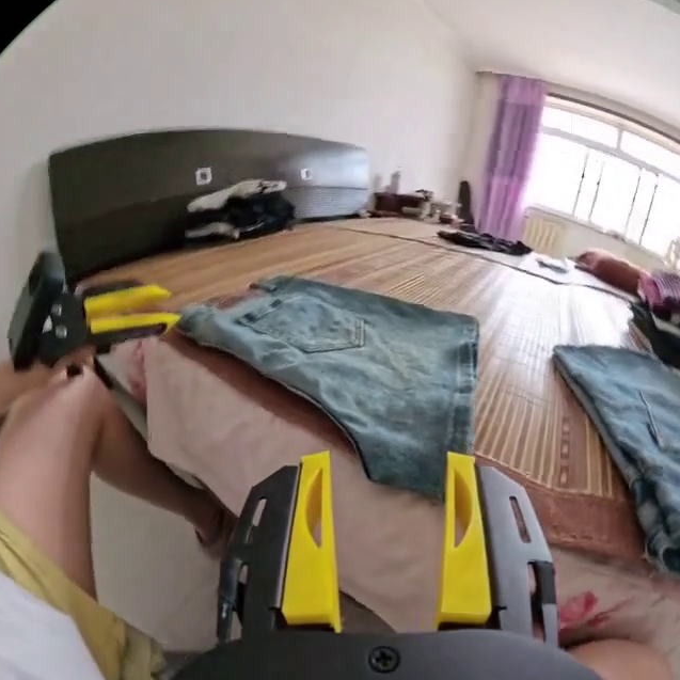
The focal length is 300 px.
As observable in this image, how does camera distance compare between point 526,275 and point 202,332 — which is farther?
point 526,275

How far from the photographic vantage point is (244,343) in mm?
546

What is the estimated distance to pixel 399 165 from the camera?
12.167ft

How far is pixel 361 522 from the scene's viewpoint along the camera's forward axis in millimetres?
326

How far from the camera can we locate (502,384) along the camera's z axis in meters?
0.484

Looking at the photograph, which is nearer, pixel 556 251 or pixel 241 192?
pixel 241 192

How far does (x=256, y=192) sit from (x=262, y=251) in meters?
0.469

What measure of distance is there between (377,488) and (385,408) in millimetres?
122

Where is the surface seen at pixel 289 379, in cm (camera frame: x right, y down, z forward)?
(-8.0, 6.0, 47.5)

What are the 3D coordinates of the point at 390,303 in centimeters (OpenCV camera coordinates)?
(12.0, -9.1, 73.9)

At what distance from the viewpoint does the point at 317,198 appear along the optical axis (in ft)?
9.000

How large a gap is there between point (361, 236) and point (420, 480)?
63.58 inches

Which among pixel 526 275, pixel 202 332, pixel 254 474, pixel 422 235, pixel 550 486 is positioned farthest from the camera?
pixel 422 235

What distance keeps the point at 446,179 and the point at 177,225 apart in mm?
4563

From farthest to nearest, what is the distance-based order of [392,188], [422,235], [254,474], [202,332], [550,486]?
[392,188], [422,235], [202,332], [254,474], [550,486]

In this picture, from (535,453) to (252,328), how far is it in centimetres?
54.7

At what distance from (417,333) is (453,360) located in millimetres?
125

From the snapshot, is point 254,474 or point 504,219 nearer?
point 254,474

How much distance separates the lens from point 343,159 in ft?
9.353

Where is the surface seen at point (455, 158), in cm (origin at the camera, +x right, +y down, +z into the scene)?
(186.5, -336.9, 480.6)

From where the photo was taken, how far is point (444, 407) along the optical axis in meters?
0.416

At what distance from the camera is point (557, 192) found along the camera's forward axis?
433.7cm

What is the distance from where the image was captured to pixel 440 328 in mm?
675
